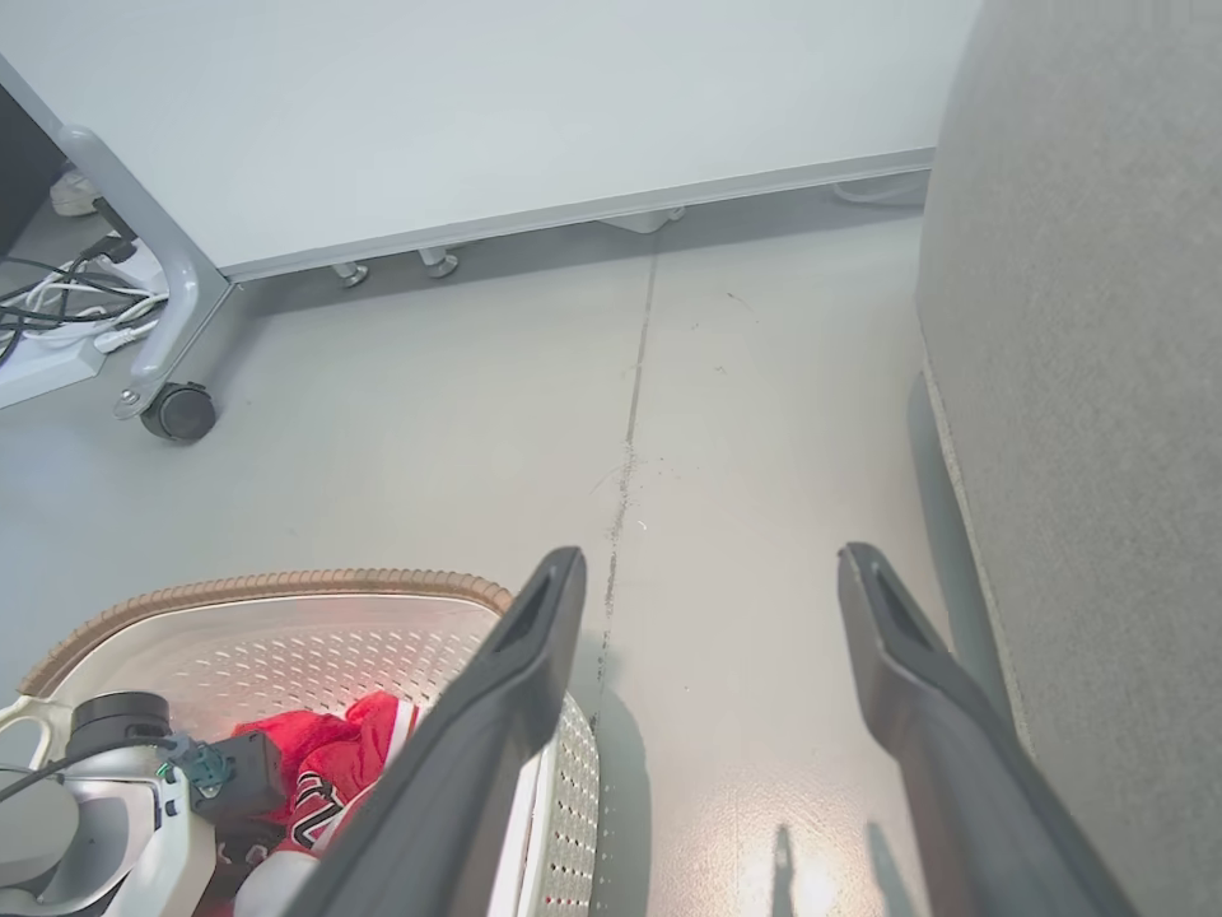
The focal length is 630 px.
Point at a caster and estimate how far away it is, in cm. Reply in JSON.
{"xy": [180, 415], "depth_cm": 59.7}
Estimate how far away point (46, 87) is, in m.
0.493
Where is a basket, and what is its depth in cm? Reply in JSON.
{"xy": [253, 647], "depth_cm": 33.1}
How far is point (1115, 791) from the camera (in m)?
0.171
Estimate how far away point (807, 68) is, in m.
0.509
